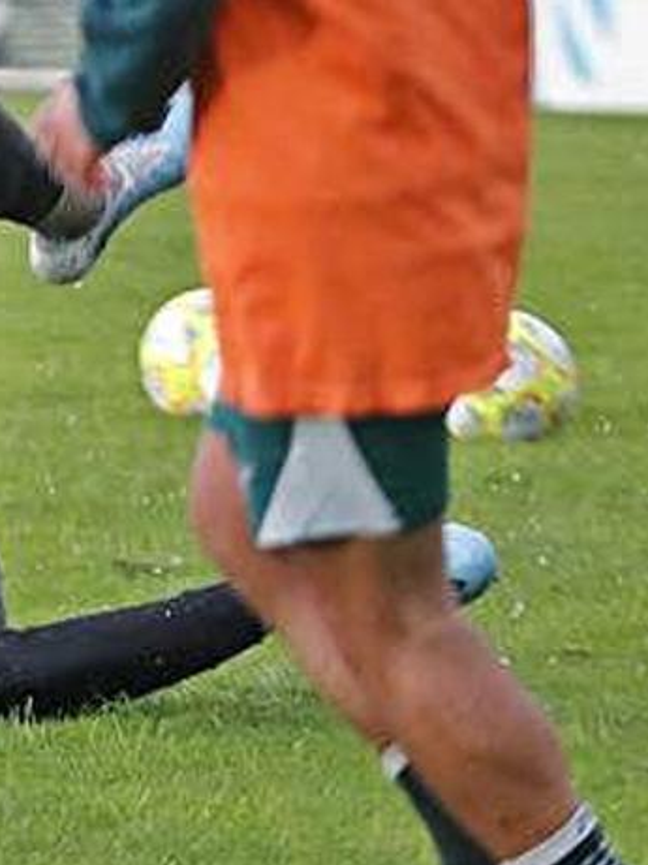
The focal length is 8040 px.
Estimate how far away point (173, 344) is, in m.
19.750
